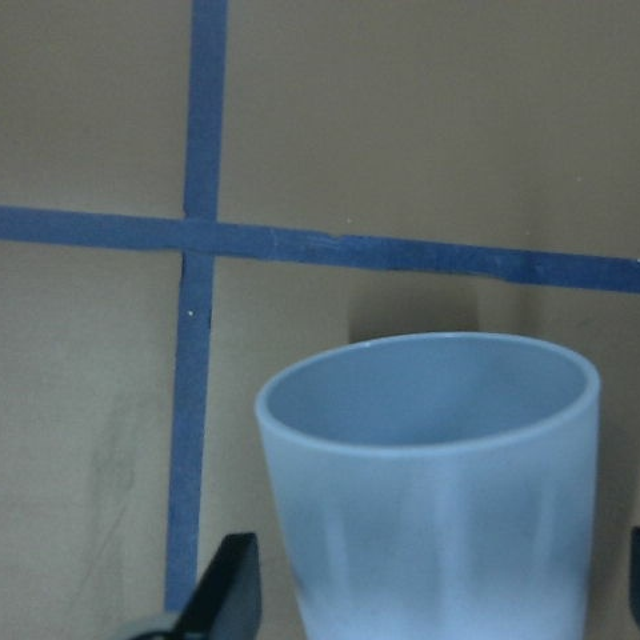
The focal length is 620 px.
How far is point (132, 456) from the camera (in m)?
0.194
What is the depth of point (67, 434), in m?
0.194
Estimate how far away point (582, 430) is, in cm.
14.6
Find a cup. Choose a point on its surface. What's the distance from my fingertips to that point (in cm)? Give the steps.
Where the fingertips would meet: at (440, 543), depth ≈ 16.0 cm
Cup: at (432, 456), depth ≈ 13.0 cm
Forward = object depth − fingertip depth = 13.0 − 16.0 = -3.0 cm
Right of the fingertips ≈ -0.4 cm
Down from the fingertips ≈ -2.9 cm
Distance = √(forward² + right² + down²) = √((-3.0)² + (-0.4)² + (-2.9)²) = 4.2 cm
